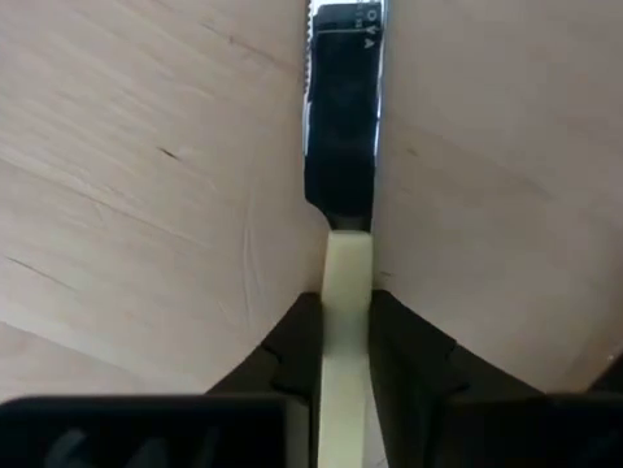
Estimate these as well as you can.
Measured from the camera, the knife blade at (343, 53) is 85mm away.
Measured from the camera, the spot at (454, 95) is 88mm away.
Measured from the camera, the spot at (139, 181) is 96mm away.
Measured from the camera, the spot at (218, 196) is 98mm away.
Measured from the camera, the spot at (248, 99) is 89mm away.
Measured from the camera, the spot at (521, 294) is 102mm away.
The spot at (499, 170) appears at a camera distance of 93mm.
